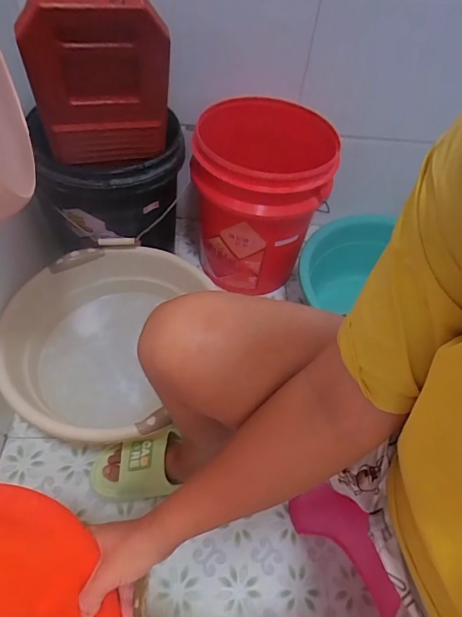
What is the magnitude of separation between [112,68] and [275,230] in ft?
1.39

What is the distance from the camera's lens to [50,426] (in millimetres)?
619

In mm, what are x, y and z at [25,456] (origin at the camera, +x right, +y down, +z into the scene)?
(-397, 285, 744)

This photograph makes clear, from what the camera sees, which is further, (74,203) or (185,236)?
(185,236)

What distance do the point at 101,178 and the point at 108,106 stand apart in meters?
0.14

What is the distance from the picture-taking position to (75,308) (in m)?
0.87

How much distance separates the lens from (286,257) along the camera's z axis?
94.1cm

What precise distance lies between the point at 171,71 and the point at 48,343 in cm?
57.2

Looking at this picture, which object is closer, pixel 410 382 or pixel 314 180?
pixel 410 382

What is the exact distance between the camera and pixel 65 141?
668 mm

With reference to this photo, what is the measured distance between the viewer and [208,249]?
95.7 cm

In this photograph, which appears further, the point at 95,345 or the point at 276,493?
the point at 95,345

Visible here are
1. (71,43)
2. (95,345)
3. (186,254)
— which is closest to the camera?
(71,43)

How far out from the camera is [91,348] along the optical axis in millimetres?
836

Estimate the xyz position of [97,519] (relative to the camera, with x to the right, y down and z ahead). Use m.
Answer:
(-0.245, 0.386, 0.706)

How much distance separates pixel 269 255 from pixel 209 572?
0.64 m

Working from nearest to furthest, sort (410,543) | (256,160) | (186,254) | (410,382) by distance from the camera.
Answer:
(410,382) → (410,543) → (256,160) → (186,254)

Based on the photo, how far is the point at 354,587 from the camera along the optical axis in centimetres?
66.3

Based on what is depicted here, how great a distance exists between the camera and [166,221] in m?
0.87

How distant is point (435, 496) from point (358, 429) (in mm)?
68

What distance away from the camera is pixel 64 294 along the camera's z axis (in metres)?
0.86

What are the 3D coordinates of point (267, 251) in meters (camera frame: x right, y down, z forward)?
(0.083, -0.132, 0.891)

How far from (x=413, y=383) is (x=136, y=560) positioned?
30.4 cm
